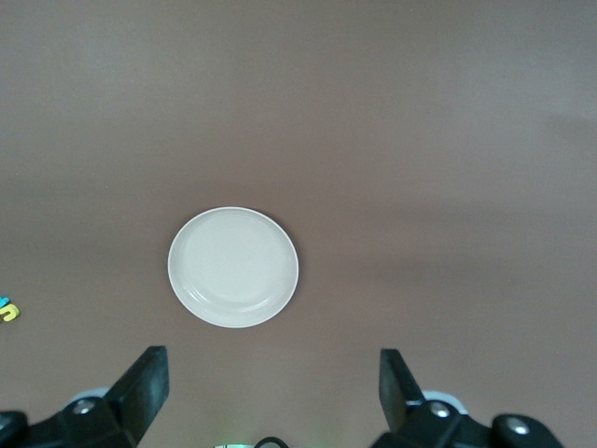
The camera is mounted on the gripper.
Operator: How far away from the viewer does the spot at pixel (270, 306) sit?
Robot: 0.581 meters.
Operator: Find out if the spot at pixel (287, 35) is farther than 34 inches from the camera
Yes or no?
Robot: No.
